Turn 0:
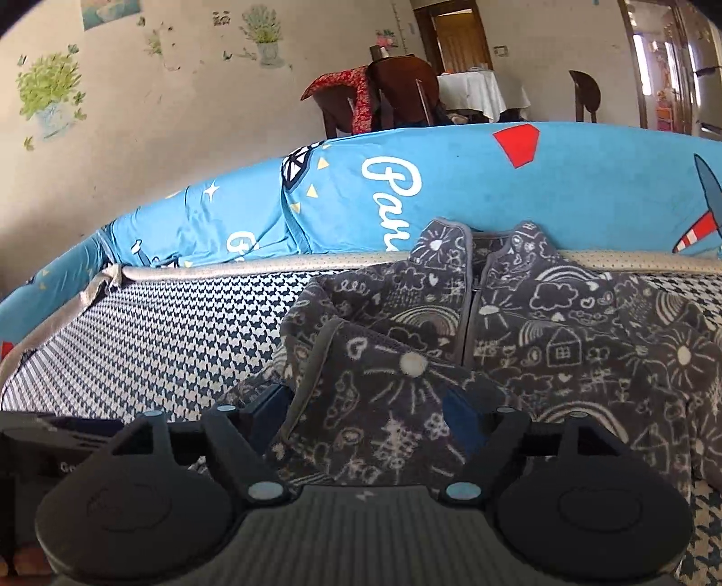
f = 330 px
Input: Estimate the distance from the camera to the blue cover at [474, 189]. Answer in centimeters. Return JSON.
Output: {"estimate_cm": 38.6}
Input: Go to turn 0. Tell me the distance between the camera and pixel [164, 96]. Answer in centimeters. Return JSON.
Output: {"estimate_cm": 111.6}
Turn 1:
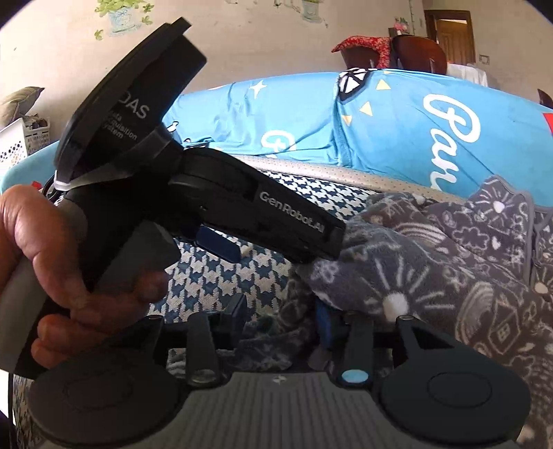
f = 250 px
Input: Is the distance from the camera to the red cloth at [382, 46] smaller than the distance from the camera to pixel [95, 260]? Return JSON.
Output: {"estimate": false}
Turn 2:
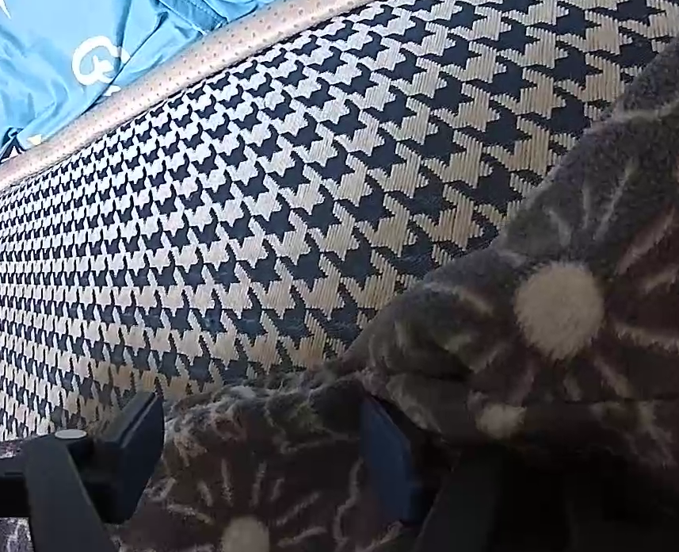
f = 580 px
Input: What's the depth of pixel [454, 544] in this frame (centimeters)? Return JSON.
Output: {"estimate_cm": 6.6}
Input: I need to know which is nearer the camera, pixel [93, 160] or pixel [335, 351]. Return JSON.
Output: {"estimate": "pixel [335, 351]"}
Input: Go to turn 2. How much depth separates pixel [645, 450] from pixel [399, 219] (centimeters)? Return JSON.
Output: {"estimate_cm": 13.4}
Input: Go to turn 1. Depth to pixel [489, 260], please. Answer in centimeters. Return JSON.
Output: {"estimate_cm": 16.6}
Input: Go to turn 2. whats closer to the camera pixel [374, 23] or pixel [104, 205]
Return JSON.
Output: {"estimate": "pixel [374, 23]"}
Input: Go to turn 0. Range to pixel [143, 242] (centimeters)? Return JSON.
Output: {"estimate_cm": 71.2}
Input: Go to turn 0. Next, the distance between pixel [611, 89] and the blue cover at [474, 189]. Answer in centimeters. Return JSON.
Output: {"estimate_cm": 379.2}
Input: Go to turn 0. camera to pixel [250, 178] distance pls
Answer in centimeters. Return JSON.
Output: {"estimate_cm": 52.3}
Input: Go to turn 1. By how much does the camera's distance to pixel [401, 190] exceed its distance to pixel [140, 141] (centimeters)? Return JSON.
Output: {"estimate_cm": 21.4}
